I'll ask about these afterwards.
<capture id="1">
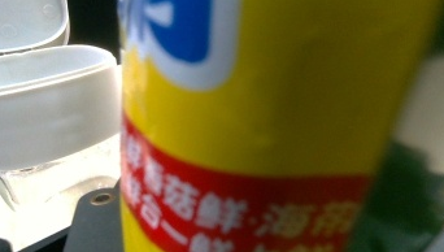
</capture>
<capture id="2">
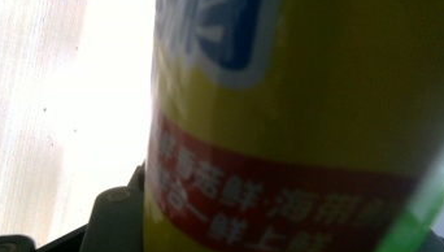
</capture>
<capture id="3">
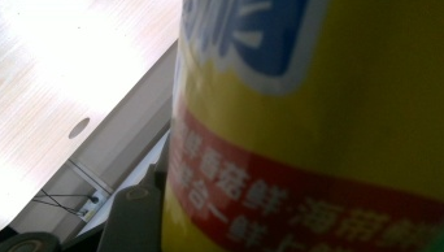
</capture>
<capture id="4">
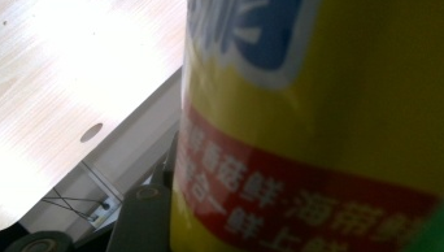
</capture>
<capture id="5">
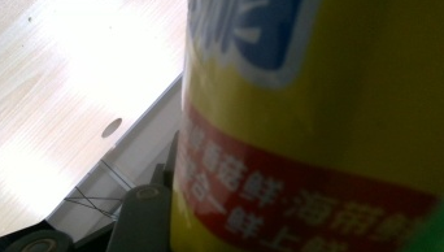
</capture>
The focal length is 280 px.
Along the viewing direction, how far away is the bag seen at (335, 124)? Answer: 4.9 centimetres.
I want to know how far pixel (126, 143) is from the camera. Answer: 94.5 centimetres.
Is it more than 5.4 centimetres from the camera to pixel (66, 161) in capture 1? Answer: Yes.
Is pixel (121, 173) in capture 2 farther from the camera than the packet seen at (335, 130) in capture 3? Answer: Yes.
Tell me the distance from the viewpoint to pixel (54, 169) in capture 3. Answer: 44.6 centimetres.
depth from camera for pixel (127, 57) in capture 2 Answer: 28.5 centimetres.
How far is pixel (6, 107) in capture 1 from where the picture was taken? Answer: 11.1 centimetres.
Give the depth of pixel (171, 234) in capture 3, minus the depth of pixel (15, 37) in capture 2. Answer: -9.2 centimetres.
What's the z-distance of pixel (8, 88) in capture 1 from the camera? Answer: 10.9 centimetres.
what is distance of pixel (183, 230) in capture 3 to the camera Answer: 6.2 centimetres.
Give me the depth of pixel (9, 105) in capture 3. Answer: 24.6 centimetres.
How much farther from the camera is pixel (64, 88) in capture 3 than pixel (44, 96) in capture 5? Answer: 5.0 centimetres.
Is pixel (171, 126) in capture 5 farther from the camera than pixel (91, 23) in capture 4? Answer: Yes.
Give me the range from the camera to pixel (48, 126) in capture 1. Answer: 12.0 centimetres.
